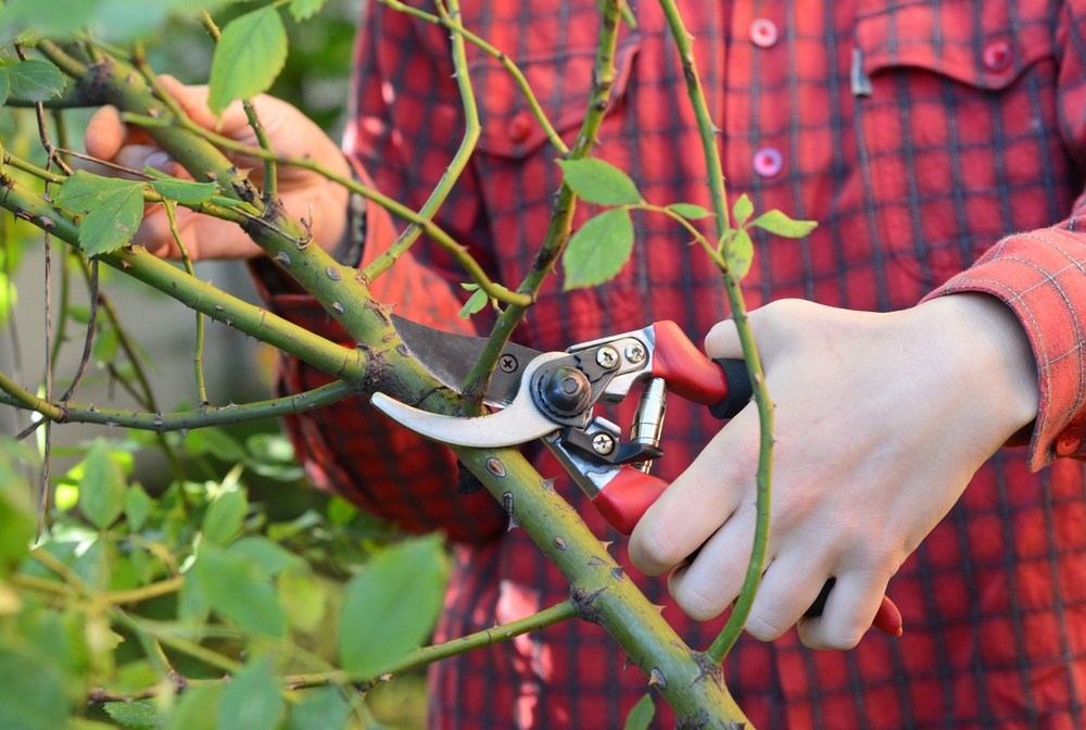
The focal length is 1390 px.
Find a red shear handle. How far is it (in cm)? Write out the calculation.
Location: (651, 488)
Edges: (603, 488), (900, 627)
Apparent size = √((900 - 603)² + (627 - 488)²) = 328 px
True size ≈ 11.0 cm
Distance from the camera = focal length · true size / apparent size = 1390 · 11.0 / 328 = 46.6 cm
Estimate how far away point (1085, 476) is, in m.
0.633
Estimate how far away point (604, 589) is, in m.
0.395
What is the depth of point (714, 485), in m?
0.444
